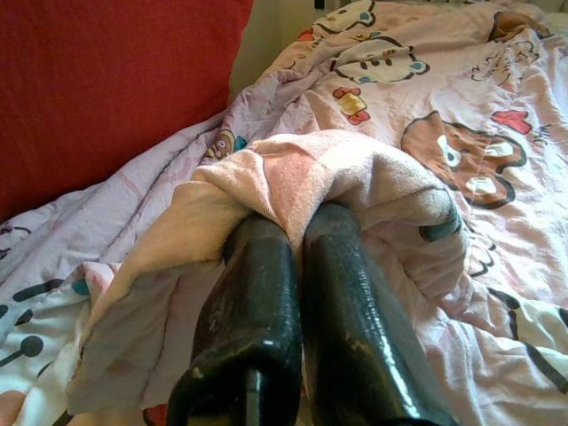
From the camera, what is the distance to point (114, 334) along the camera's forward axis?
0.391 feet

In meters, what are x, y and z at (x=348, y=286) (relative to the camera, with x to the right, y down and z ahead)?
(0.012, 0.013, 0.060)

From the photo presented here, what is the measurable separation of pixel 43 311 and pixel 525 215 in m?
0.585

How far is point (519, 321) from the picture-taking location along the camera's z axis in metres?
0.310

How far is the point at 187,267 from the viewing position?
9.4cm

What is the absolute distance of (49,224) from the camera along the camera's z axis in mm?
420

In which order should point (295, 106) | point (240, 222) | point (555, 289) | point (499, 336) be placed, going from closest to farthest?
point (240, 222) < point (499, 336) < point (555, 289) < point (295, 106)

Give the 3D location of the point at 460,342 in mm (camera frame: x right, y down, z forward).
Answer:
(156, 113, 302)

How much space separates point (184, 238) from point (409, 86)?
0.753 meters

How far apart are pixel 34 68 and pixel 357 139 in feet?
1.198

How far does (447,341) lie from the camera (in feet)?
0.982

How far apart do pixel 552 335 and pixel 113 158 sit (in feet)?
1.788

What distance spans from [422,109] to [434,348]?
49.8 centimetres

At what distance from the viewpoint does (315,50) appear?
2.683 feet

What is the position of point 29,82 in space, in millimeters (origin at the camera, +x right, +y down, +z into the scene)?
(-240, -124, 343)

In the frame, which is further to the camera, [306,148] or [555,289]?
[555,289]

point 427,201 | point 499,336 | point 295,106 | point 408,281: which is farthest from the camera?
point 295,106

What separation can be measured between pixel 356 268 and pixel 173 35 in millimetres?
490

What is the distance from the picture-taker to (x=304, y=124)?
0.634m

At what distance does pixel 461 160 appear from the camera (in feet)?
1.828

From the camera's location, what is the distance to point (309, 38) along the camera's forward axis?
947mm

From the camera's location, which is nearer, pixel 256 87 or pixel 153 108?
pixel 153 108

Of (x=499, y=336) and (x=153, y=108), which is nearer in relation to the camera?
(x=499, y=336)
